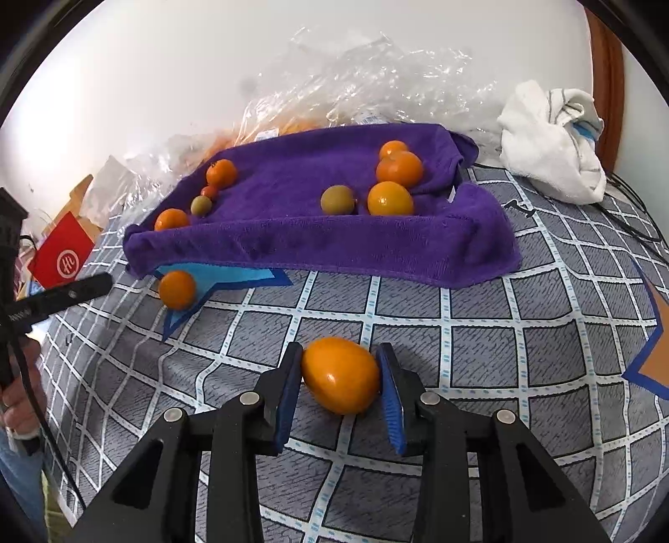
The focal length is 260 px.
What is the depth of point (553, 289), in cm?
11.9
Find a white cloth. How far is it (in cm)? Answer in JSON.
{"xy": [537, 149], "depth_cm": 16.3}
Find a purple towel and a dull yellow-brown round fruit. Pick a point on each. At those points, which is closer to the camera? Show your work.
Purple towel: pixel (268, 221), depth ≈ 16.2 cm
Dull yellow-brown round fruit: pixel (338, 200), depth ≈ 18.9 cm
Depths: 16.2 < 18.9
Closer to the camera: purple towel
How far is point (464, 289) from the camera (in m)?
0.142
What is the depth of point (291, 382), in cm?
9.1
